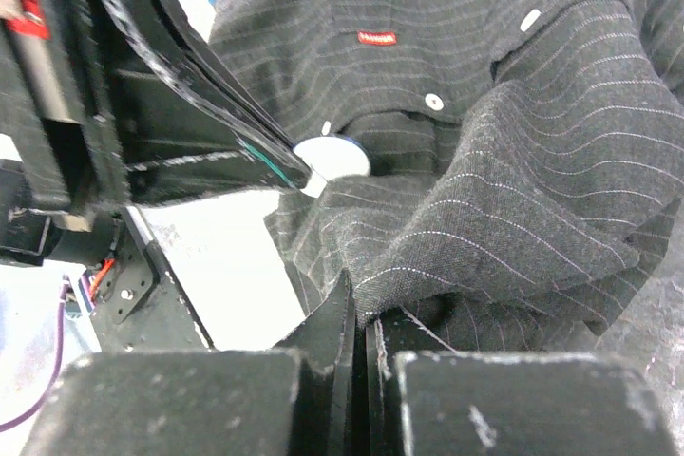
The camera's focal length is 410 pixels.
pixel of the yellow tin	Not visible.
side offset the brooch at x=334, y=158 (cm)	left 1.4
